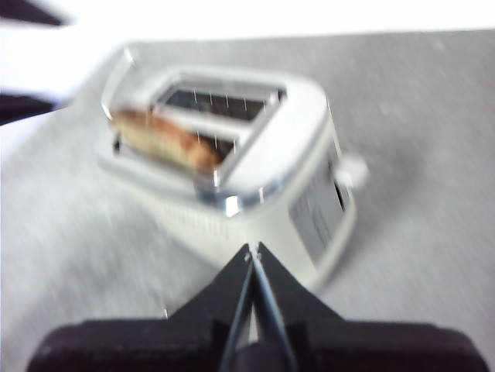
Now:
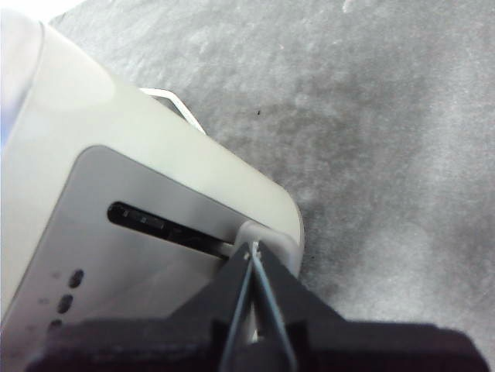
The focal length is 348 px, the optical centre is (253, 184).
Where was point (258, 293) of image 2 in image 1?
on the gripper
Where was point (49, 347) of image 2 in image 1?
on the gripper
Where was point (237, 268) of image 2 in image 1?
on the gripper
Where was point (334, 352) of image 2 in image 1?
on the gripper
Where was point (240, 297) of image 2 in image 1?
on the gripper
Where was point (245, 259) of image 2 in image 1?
on the gripper
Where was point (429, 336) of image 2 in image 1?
on the gripper
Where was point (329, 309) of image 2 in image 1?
on the gripper
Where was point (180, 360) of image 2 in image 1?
on the gripper
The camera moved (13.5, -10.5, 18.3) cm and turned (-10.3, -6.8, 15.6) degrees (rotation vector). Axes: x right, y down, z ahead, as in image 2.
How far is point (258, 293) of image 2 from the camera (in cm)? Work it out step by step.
Match in image 1: it moves with the camera, so can't triangulate
Depth by eye ≈ 10.9 cm
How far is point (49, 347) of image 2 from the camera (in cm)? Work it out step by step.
Match in image 1: it moves with the camera, so can't triangulate
Depth by eye ≈ 5.3 cm
